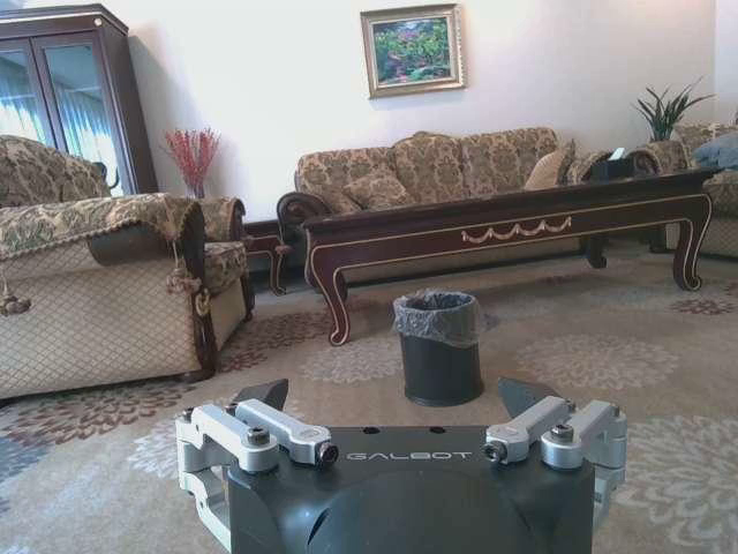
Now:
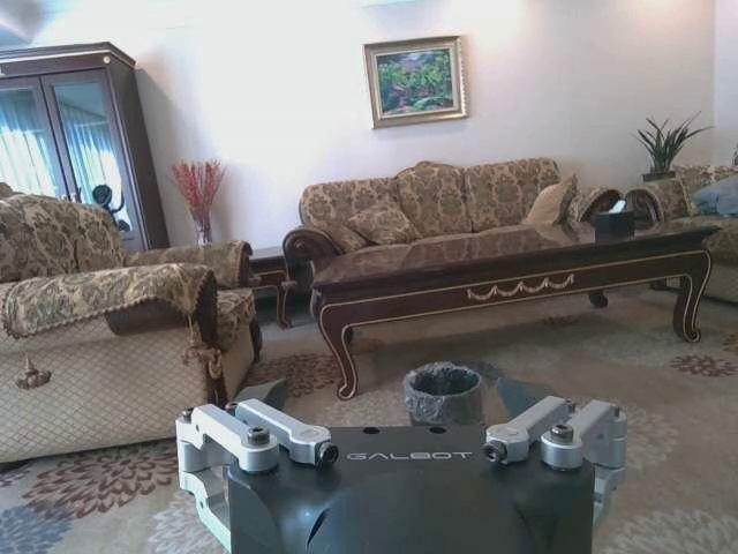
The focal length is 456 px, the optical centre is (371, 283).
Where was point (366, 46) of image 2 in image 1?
[362, 14]
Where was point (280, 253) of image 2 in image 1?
[274, 218]
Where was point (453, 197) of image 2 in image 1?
[450, 167]
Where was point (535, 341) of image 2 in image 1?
[532, 295]
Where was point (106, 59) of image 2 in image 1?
[97, 21]
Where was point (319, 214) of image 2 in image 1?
[315, 180]
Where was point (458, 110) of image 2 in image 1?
[455, 80]
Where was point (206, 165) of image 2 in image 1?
[201, 135]
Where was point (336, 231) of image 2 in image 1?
[331, 195]
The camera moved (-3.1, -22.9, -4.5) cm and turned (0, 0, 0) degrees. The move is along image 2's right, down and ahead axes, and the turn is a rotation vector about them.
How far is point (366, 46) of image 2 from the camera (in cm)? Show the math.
Match in image 1: (362, 14)
Lens distortion: small
With the camera's turn undone = (362, 14) rotated by (0, 0, 0) degrees = (362, 14)
Disparity in y = 14 - 46 = -32 px
Pixels from centre = 14 - 283 = -269 px
Depth = (focal length * move down - pixels from centre * move ahead) / disparity = (456 * (-22.9) - (-269) * (-4.5)) / (-32) = (-10442.4 - 1210.5) / (-32) = -11652.9 / (-32) = 364.2 cm
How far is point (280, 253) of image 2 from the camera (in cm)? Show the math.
Match in image 1: (274, 218)
Lens distortion: small
With the camera's turn undone = (274, 218) rotated by (0, 0, 0) degrees = (274, 218)
Disparity in y = 218 - 253 = -35 px
Pixels from centre = 218 - 283 = -65 px
Depth = (focal length * move down - pixels from centre * move ahead) / disparity = (456 * (-22.9) - (-65) * (-4.5)) / (-35) = (-10442.4 - 292.5) / (-35) = -10734.9 / (-35) = 306.7 cm
